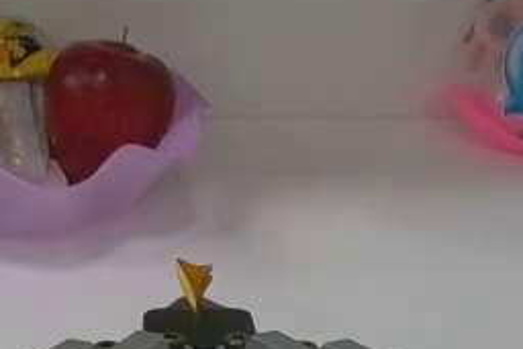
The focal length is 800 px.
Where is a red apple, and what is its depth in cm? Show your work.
Position in the image: (111, 92)
Edges: (50, 113), (173, 107)
Size in pixels = sqrt((173 - 50)^2 + (113 - 107)^2) = 123 px
Physical size ≈ 6.9 cm
Distance from the camera = focal length * physical size / size in pixels = 800 * 6.9 / 123 = 44.9 cm
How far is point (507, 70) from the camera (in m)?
0.533
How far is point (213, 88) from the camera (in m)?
0.581
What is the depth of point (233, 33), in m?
0.568
